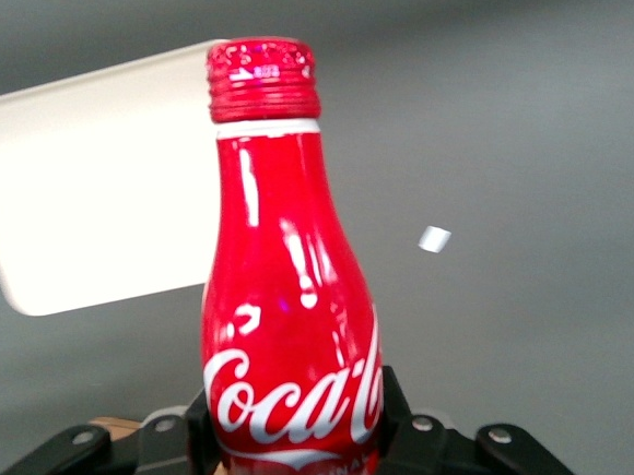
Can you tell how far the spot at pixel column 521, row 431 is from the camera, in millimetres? 98 millimetres
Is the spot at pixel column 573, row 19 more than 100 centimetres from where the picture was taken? no
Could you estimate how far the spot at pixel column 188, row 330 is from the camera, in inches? 21.6 inches
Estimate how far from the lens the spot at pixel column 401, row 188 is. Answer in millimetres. 498 millimetres
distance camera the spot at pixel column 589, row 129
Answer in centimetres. 47.3 centimetres
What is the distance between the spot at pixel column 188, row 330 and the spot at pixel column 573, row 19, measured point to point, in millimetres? 584 millimetres
